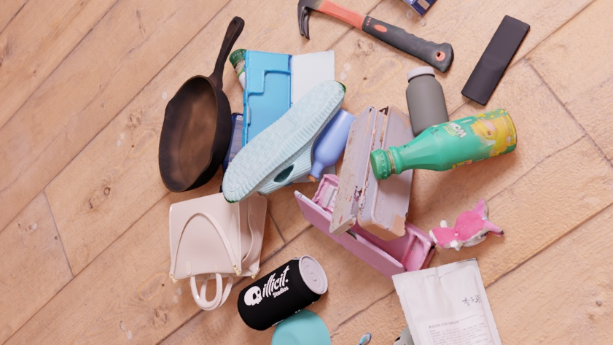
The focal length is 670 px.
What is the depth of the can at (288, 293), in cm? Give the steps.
Opposite edges: (241, 318), (323, 268)
Real span ~ 16.2 cm
Span in pixels = sqrt((323 - 241)**2 + (318 - 268)**2) = 96 px
Distance from the camera = focal length * real span / span in pixels = 670 * 16.2 / 96 = 113.1 cm
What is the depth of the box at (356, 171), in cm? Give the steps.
Opposite edges: (391, 105), (371, 233)
Real span ~ 19.9 cm
Span in pixels = sqrt((391 - 371)**2 + (233 - 105)**2) = 130 px
Distance from the camera = focal length * real span / span in pixels = 670 * 19.9 / 130 = 102.6 cm
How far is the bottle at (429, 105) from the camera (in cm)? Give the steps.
Opposite edges: (418, 66), (429, 126)
Real span ~ 9.7 cm
Span in pixels = sqrt((429 - 418)**2 + (126 - 66)**2) = 61 px
Distance from the camera = focal length * real span / span in pixels = 670 * 9.7 / 61 = 106.5 cm
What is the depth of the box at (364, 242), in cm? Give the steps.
Opposite edges: (295, 191), (418, 270)
Real span ~ 23.2 cm
Span in pixels = sqrt((418 - 295)**2 + (270 - 191)**2) = 146 px
Distance from the camera = focal length * real span / span in pixels = 670 * 23.2 / 146 = 106.5 cm
